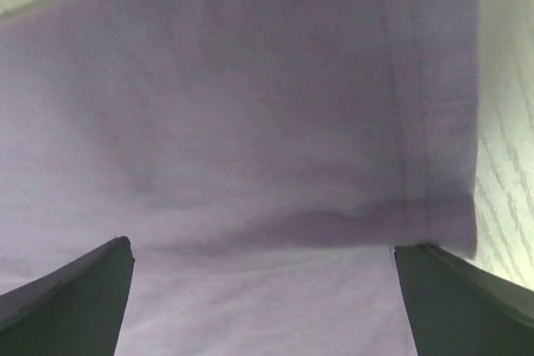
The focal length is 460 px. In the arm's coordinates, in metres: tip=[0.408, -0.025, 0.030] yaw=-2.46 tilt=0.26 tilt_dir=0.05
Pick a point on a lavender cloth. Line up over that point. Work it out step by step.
Lavender cloth: pixel (254, 110)
Going straight down, the gripper lands at: (272, 220)
Error right in the image: about -0.005 m
Error up in the image: about 0.045 m
Image right, in the arm's axes = (cos(yaw), sin(yaw)) = (cos(-2.46), sin(-2.46)) = (-0.777, -0.630)
Image up, in the arm's axes = (-sin(yaw), cos(yaw)) = (0.630, -0.777)
Move = error right * image right + error up * image up = -0.005 * (-0.777, -0.630) + 0.045 * (0.630, -0.777) = (0.032, -0.032) m
Target = tip + move = (0.408, -0.025) + (0.032, -0.032) = (0.440, -0.057) m
Length of the move = sqrt(0.032^2 + (-0.032)^2) = 0.045 m
Lined up before the move (within 0.02 m)? 0.045 >= 0.02, so no
